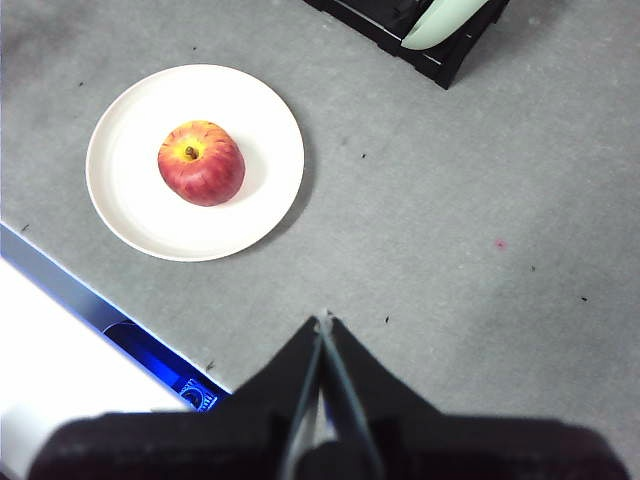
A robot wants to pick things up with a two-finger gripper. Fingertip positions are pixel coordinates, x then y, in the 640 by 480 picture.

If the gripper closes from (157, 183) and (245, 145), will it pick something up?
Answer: Yes

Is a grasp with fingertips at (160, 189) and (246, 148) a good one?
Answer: Yes

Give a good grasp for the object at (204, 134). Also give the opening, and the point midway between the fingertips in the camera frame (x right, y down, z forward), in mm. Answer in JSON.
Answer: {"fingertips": [[158, 192], [249, 146]], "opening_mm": 90, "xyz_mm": [-111, -62, 404]}

